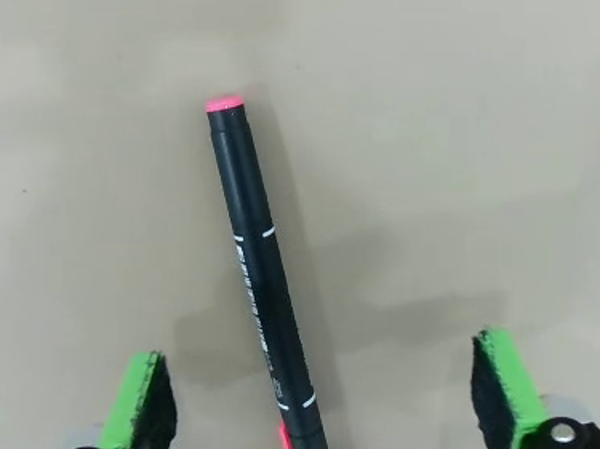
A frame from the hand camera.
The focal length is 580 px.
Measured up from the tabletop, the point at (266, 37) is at 0 mm.
